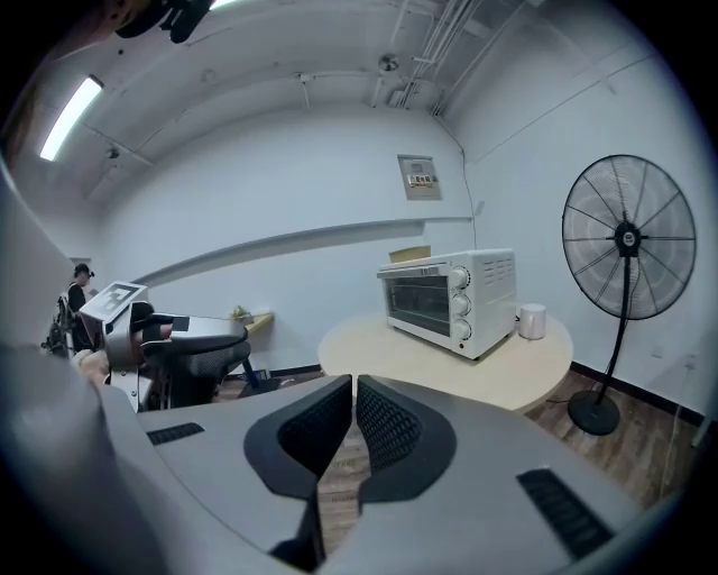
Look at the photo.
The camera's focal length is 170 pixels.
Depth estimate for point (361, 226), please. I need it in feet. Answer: 5.3
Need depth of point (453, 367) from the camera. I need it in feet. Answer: 1.2
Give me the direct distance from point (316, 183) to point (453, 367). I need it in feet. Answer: 5.6
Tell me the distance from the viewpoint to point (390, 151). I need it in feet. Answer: 4.9
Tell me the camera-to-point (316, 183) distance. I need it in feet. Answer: 4.7
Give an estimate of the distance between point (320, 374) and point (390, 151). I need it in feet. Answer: 8.1
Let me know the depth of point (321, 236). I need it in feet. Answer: 5.2
